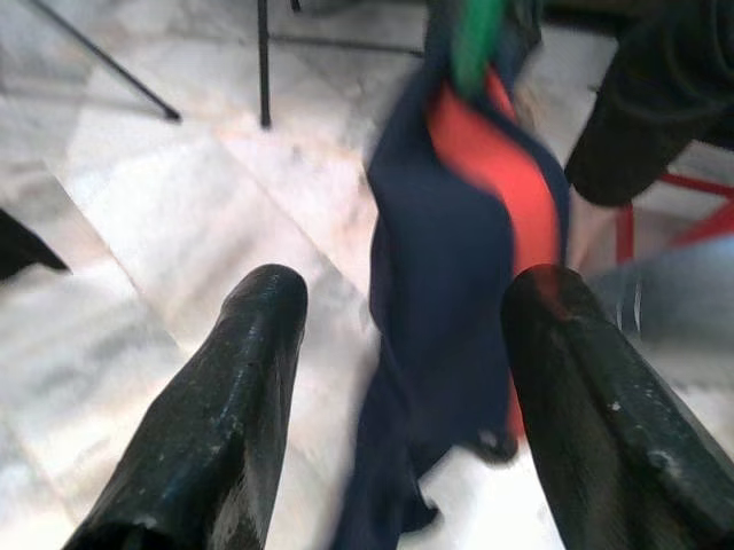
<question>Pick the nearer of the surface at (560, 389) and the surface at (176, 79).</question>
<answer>Out of the surface at (560, 389) and the surface at (176, 79), closest to the camera is the surface at (560, 389).</answer>
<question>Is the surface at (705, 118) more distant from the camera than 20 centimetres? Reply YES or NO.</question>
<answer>YES</answer>
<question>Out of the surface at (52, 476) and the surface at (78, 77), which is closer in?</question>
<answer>Of the surface at (52, 476) and the surface at (78, 77), the camera is closer to the surface at (52, 476).</answer>
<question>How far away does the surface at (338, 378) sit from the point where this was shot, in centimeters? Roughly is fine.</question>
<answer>Along the camera's viewing axis, the surface at (338, 378) is 82 centimetres out.</answer>
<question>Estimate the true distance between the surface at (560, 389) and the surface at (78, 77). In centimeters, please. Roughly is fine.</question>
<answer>Measured point to point, the surface at (560, 389) and the surface at (78, 77) are 132 centimetres apart.</answer>
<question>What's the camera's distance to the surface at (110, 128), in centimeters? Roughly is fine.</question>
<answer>The distance between the camera and the surface at (110, 128) comes out to 100 centimetres.</answer>
